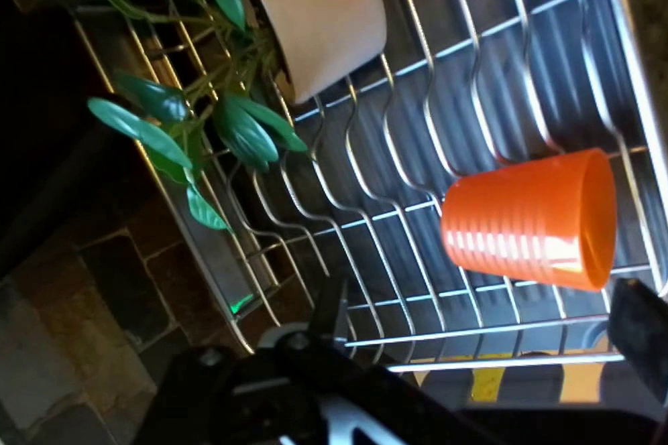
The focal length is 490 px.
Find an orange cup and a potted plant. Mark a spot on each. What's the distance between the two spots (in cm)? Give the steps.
Orange cup: at (528, 220), depth ≈ 25.0 cm
Potted plant: at (290, 51), depth ≈ 25.6 cm
Gap across the image ≈ 15.1 cm
Depth gap = 25.6 − 25.0 = 0.6 cm
Straight-line distance = √(gap across the image² + depth gap²) = √(15.1² + 0.6²) = 15.1 cm
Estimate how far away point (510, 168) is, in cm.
27.7
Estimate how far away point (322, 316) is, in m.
0.129
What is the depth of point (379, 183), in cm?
36.1
